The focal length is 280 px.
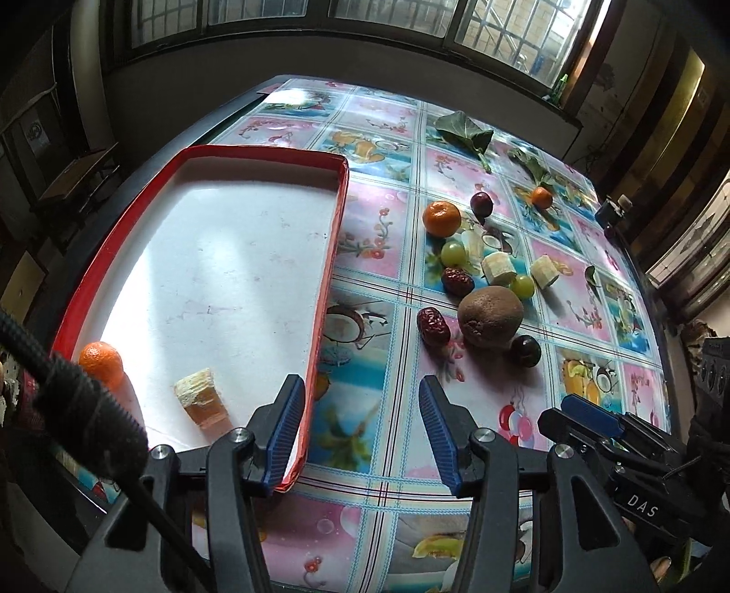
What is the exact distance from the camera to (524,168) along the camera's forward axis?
1.429 ft

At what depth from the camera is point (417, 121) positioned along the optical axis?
16.88 inches

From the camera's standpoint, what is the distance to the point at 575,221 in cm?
37.9

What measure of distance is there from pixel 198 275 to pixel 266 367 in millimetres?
96

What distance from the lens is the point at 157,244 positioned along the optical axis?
20.2 centimetres

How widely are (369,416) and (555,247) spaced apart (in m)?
0.332

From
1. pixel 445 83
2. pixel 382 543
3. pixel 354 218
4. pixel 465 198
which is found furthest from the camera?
pixel 445 83

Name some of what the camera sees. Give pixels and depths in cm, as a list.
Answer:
- kiwi [490,317]: 18.0 cm
- red-rimmed white tray [335,218]: 22.7 cm
- mandarin [442,219]: 24.2 cm
- dark plum [525,350]: 19.5 cm

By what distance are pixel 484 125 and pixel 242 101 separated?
0.494 m

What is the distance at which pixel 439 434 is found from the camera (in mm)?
85

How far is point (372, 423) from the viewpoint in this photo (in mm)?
167

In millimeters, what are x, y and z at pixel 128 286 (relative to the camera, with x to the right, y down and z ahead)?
(-197, -19, 176)

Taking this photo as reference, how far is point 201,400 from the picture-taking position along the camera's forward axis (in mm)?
123

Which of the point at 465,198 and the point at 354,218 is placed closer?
the point at 354,218

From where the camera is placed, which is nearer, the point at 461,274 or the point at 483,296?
the point at 483,296

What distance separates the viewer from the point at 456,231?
0.255 m

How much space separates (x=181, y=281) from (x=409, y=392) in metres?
0.191

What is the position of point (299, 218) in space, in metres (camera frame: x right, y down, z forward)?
(-0.057, -0.082, 0.243)
